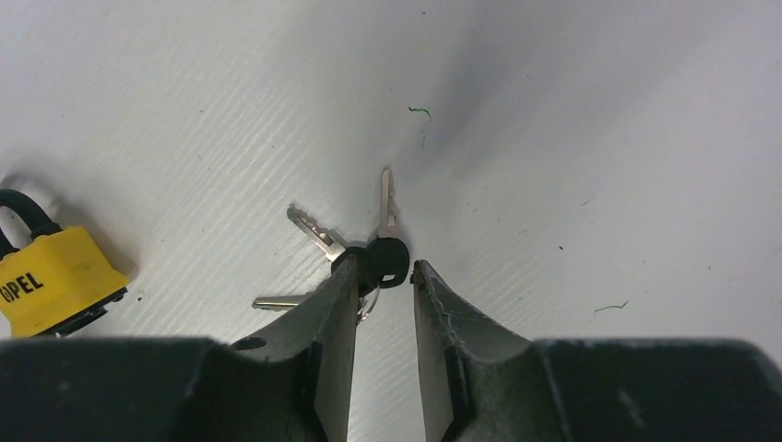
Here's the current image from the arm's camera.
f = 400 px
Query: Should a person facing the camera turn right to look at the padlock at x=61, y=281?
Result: yes
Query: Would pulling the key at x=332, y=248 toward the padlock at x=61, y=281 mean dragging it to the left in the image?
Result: yes
